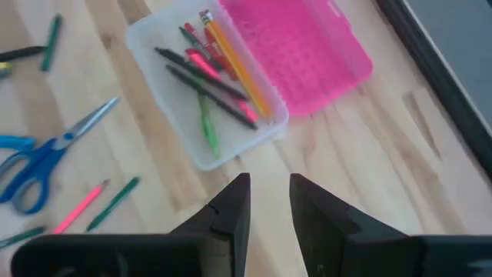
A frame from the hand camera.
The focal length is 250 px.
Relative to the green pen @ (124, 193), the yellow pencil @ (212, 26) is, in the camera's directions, 10.9 cm right, 22.9 cm up and 3.3 cm forward.
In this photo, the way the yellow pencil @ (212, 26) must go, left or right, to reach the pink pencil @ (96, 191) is left.
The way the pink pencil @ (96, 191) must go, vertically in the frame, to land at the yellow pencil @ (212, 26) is up.
